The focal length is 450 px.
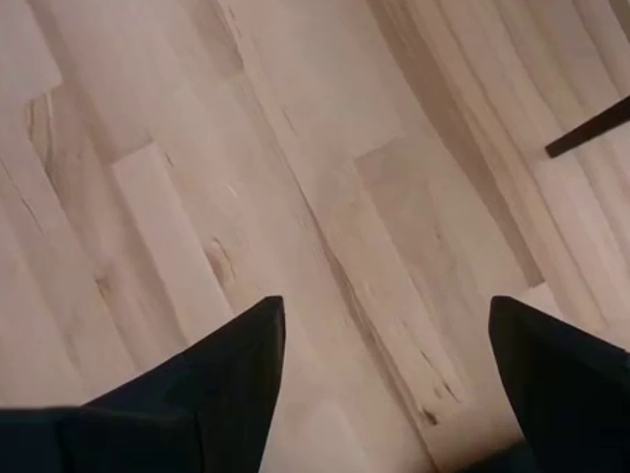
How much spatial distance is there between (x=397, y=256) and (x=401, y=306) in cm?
3.9

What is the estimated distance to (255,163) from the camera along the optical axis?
368 millimetres

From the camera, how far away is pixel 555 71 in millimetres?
339

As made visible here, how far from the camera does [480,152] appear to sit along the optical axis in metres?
0.346

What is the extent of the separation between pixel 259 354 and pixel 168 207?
31.5cm

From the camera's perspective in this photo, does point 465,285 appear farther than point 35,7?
No

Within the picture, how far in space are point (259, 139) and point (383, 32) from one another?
0.131 meters

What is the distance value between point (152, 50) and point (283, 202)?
166 mm

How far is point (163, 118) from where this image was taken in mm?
379

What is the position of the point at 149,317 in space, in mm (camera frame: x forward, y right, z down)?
(376, -132, 66)

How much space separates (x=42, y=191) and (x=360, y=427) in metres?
0.323

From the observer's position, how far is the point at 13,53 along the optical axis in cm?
39.6

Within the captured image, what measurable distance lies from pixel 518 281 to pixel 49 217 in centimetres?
38.2

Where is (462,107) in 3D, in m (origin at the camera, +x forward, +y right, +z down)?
(0.348, 0.117, -0.102)

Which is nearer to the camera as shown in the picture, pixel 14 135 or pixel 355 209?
pixel 355 209

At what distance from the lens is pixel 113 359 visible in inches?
14.94

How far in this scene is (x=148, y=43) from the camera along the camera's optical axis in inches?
15.02

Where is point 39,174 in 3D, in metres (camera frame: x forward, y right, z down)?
(0.391, -0.226, -0.051)

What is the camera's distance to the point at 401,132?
1.161 ft

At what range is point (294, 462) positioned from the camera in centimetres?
35.9

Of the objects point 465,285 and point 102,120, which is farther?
point 102,120
